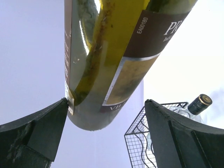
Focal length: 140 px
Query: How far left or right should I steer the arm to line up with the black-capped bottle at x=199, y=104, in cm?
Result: 19.6 cm right
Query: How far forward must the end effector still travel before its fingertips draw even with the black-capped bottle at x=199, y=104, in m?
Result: 0.078 m
